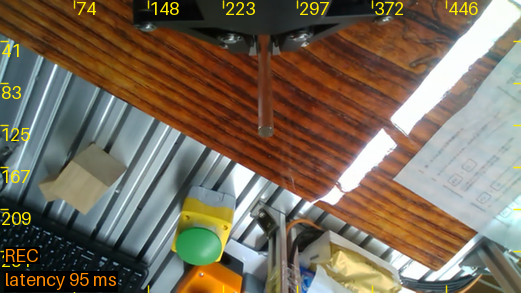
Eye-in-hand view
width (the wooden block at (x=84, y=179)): 0.06 m
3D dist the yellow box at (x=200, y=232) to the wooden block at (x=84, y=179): 0.17 m
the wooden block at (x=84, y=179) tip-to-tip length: 0.08 m
